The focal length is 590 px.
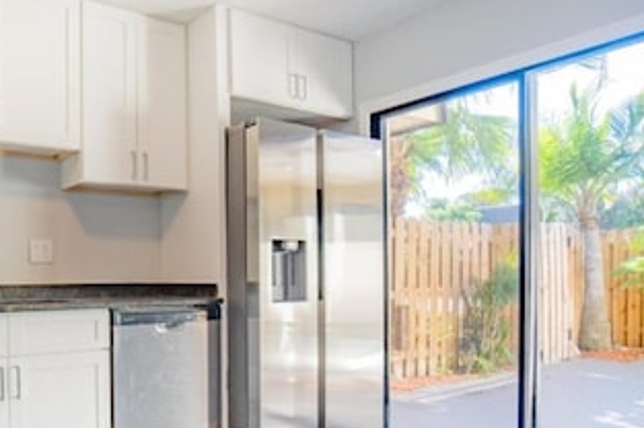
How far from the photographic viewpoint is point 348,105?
3.81 m

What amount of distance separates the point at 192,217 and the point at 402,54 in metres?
1.50

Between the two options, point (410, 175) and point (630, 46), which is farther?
point (410, 175)

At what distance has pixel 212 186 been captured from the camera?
3.11 meters

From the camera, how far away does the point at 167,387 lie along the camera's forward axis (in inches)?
106

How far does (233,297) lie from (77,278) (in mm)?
894

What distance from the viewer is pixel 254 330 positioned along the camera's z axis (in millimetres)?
2899

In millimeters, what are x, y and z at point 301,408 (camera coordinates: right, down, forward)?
(-112, 1009, 2994)

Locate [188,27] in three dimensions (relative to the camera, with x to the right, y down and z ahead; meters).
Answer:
(-0.77, -1.02, 3.38)

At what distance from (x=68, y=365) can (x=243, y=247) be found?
3.42ft

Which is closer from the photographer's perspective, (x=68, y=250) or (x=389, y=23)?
(x=68, y=250)

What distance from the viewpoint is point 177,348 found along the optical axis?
2.76 meters

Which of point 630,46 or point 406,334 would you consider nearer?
point 630,46

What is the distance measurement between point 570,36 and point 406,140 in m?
0.95

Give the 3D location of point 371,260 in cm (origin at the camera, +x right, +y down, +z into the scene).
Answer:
(25, 27, 342)

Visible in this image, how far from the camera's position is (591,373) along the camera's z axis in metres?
2.91

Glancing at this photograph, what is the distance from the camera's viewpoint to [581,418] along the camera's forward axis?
2.93 meters

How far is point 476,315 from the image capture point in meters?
3.24

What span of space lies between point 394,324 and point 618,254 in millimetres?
1187

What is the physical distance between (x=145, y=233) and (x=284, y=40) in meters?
1.35

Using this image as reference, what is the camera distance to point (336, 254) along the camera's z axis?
10.6ft
